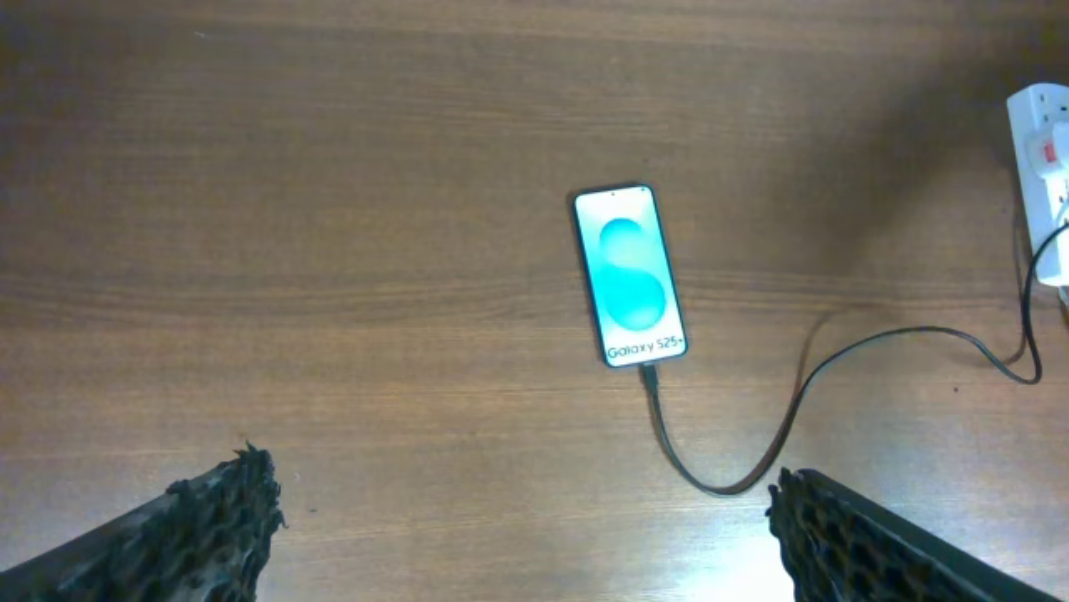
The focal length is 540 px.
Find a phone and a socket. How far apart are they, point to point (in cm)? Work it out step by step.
Phone: at (618, 223), depth ≈ 49.2 cm
Socket: at (1038, 106), depth ≈ 55.0 cm
Gap across the image ≈ 45.7 cm
Depth gap = 55.0 - 49.2 = 5.8 cm
Straight-line distance = √(gap across the image² + depth gap²) = √(45.7² + 5.8²) = 46.1 cm
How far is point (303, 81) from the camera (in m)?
0.49
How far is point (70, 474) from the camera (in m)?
0.41
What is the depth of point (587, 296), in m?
0.48
